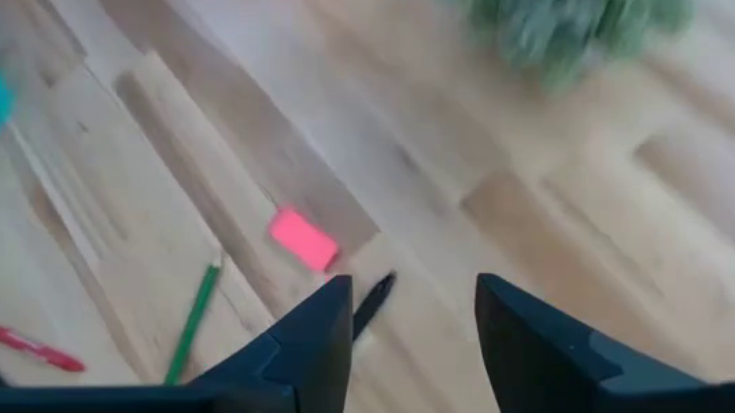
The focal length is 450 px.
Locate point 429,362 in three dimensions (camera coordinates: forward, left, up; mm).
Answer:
(251, -36, -89)

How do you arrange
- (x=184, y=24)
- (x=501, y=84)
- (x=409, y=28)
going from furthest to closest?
(x=184, y=24)
(x=409, y=28)
(x=501, y=84)

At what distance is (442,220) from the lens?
0.268m

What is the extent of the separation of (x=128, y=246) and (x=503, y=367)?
0.296 meters

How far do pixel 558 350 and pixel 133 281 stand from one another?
30.4 centimetres

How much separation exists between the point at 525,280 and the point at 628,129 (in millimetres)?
107

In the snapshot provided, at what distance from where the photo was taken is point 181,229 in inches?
11.99

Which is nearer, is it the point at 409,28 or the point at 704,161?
the point at 704,161

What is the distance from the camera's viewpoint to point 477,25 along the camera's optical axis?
211mm

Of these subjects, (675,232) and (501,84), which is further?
(501,84)

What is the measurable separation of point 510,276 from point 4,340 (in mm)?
346

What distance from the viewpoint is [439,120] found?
0.926ft

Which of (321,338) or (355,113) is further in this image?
(355,113)

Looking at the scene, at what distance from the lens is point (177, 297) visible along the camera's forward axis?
294 millimetres

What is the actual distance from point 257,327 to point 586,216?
0.208m

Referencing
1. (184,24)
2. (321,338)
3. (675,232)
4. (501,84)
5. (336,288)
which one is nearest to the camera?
(321,338)

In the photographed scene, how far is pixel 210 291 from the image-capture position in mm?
290

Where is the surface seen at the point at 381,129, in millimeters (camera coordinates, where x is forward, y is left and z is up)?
(289, -10, 49)

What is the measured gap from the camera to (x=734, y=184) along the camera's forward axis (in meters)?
0.237

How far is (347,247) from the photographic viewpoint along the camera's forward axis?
27.7 centimetres

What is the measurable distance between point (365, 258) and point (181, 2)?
0.818 feet

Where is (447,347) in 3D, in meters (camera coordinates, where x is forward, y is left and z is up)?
(0.251, -0.046, -0.081)

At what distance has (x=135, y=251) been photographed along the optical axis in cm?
30.9
